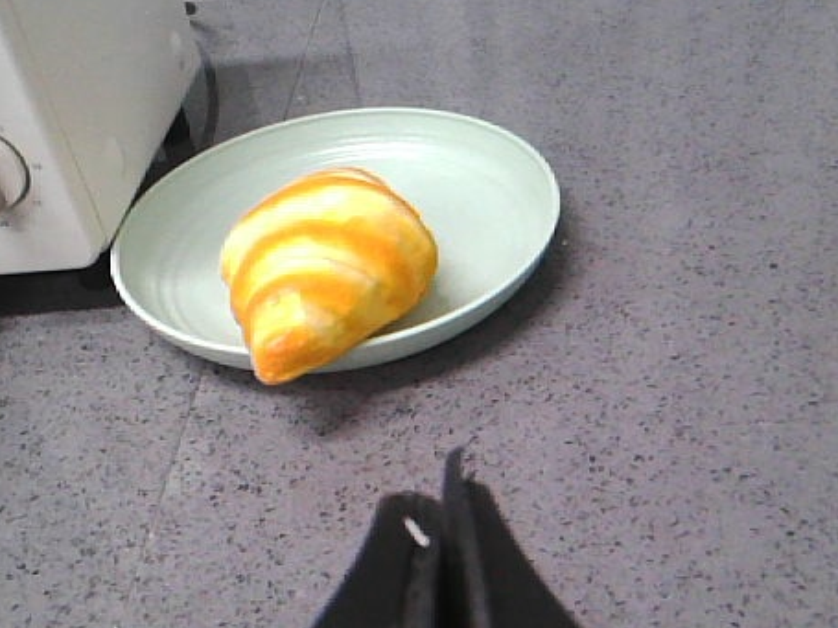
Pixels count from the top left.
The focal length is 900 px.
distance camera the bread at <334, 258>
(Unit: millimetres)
~315 mm
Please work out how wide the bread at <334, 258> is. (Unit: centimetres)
~7.7 cm
